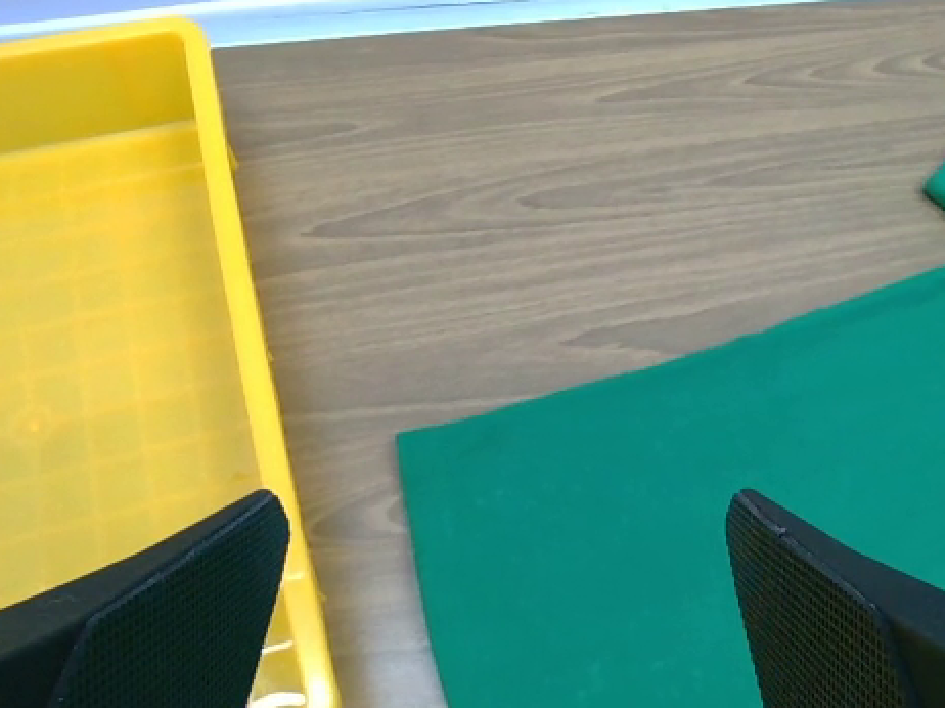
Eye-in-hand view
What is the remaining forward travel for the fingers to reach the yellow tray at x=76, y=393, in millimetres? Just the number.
172
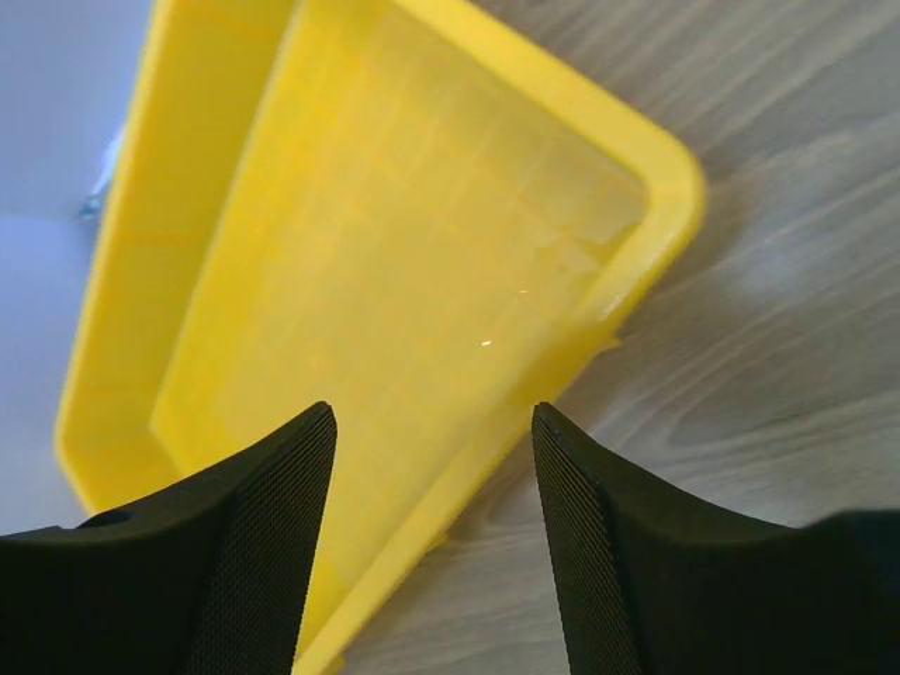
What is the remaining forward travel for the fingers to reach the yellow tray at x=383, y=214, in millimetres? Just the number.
133
